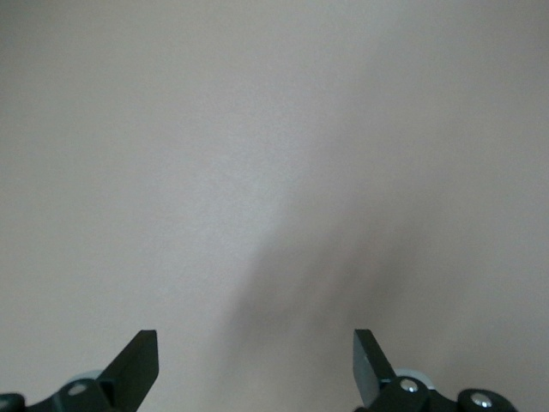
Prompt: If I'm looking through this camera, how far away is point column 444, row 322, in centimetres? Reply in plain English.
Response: 29.1 centimetres from the camera.

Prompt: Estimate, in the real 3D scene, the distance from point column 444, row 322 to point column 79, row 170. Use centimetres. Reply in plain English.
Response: Around 35.3 centimetres.

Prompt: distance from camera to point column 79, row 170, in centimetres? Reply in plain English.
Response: That's 29.7 centimetres.

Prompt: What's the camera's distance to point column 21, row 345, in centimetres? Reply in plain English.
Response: 29.4 centimetres.

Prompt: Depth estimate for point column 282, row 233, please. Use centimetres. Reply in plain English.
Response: It's roughly 29.4 centimetres from the lens.

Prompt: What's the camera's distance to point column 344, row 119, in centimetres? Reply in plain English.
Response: About 29.6 centimetres.

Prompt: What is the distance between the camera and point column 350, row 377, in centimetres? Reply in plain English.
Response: It's roughly 29.0 centimetres from the lens.

